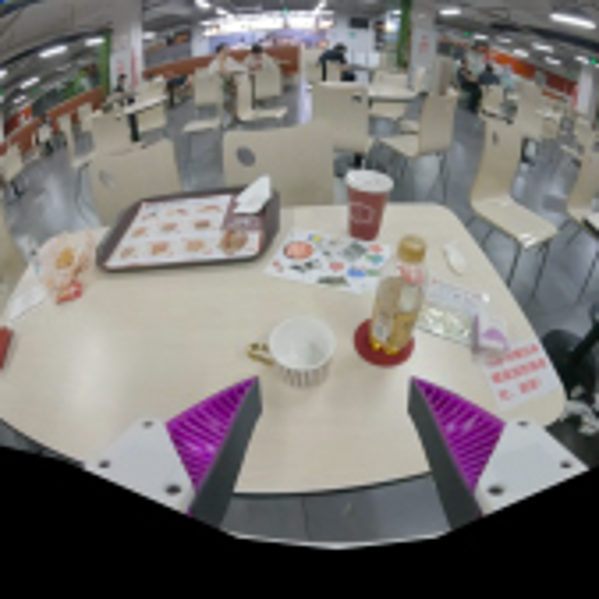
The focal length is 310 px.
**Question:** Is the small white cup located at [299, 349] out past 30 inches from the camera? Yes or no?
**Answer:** No

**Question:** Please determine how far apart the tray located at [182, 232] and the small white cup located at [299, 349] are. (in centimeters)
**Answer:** Approx. 40.6 centimeters

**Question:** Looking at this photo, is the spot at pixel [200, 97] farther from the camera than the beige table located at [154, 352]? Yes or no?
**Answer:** Yes

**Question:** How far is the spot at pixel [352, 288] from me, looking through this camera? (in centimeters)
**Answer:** Approx. 51.8 centimeters

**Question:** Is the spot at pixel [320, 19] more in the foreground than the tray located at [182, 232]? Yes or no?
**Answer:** No

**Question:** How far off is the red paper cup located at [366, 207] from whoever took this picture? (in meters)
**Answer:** Approx. 0.545 meters

